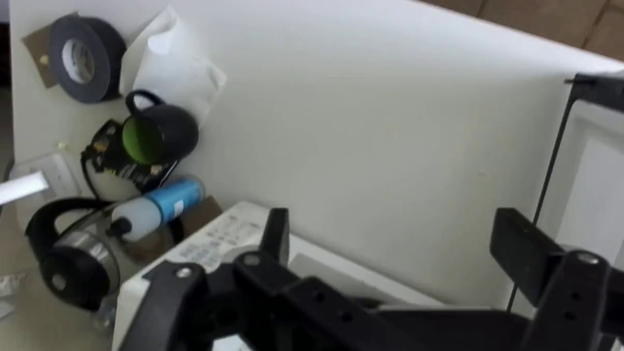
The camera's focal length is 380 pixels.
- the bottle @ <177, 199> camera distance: 27.2 inches
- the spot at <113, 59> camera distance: 26.8 inches
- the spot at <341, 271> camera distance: 25.3 inches
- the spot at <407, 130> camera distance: 23.5 inches
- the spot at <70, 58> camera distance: 28.4 inches
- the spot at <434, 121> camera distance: 22.8 inches
